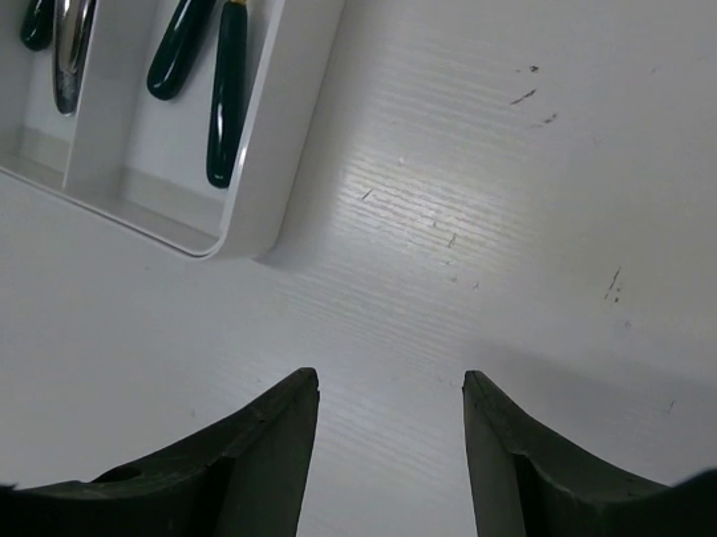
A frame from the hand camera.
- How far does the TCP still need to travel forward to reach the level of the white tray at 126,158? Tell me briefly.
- It's 7 inches.
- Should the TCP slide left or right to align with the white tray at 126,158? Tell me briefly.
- For the white tray at 126,158, it's left.
